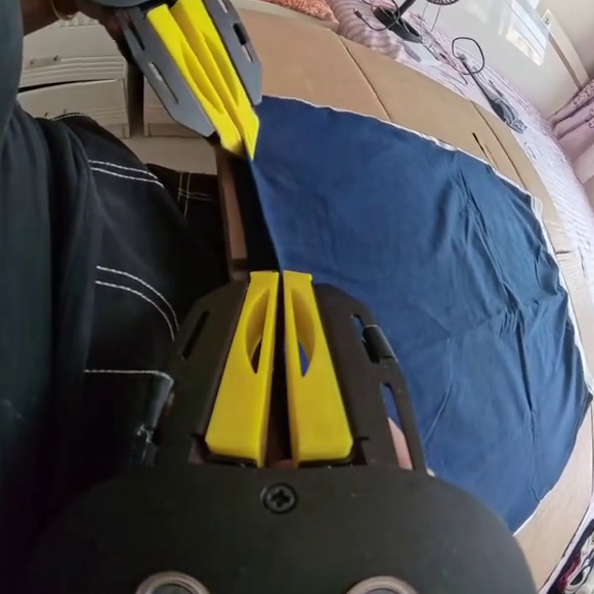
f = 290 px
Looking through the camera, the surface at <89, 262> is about 15.9 centimetres away.
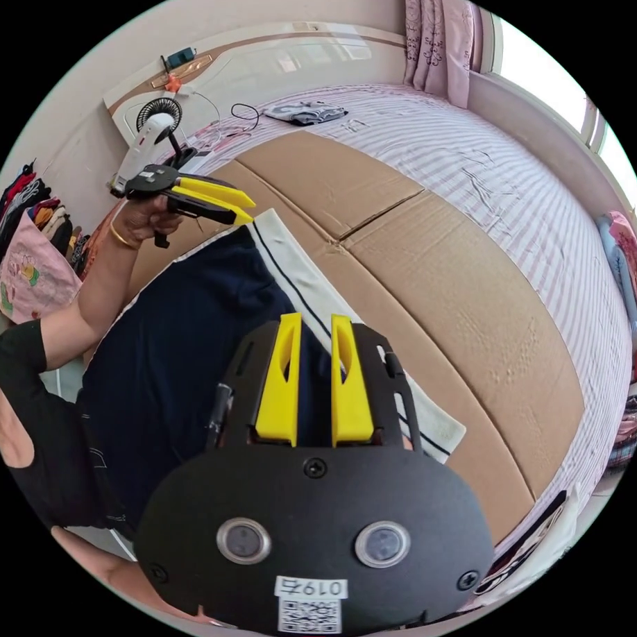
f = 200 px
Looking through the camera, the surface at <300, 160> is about 49.5 centimetres away.
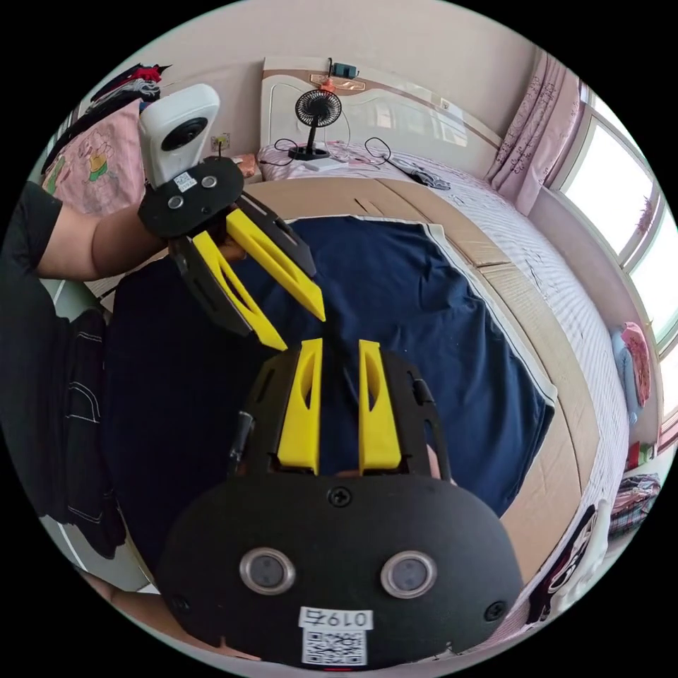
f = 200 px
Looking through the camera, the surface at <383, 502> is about 4.3 centimetres away.
